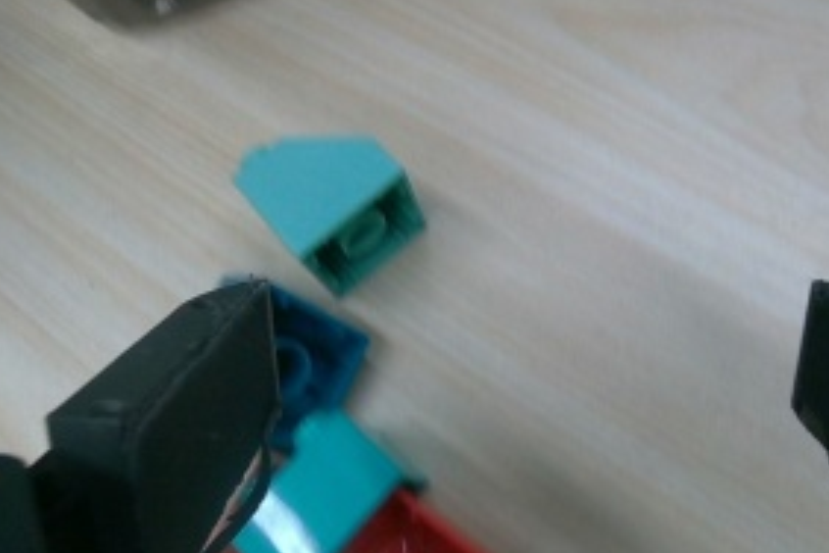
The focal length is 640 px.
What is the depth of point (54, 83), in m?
0.21
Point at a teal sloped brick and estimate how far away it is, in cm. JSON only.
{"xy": [333, 210], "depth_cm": 14.6}
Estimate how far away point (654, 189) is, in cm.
17.4
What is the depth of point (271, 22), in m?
0.21
